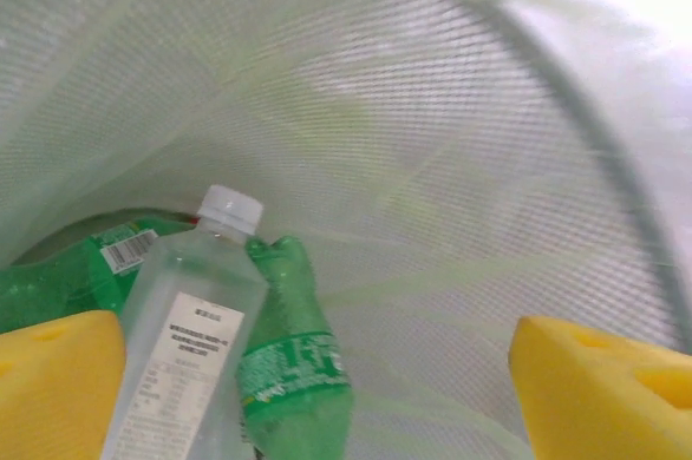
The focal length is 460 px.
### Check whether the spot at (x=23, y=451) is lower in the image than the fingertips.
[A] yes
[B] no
A

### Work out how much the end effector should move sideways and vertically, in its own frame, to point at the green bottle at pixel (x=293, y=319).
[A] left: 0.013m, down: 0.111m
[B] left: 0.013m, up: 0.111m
A

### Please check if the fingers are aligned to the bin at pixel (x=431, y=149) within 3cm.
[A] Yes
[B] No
B

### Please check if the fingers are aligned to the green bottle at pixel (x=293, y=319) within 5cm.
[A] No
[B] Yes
A

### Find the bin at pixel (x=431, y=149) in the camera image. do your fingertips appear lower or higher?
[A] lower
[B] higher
A

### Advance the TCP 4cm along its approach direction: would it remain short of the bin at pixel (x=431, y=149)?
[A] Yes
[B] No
A

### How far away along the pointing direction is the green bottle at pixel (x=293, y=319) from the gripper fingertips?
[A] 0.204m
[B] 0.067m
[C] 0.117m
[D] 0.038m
C

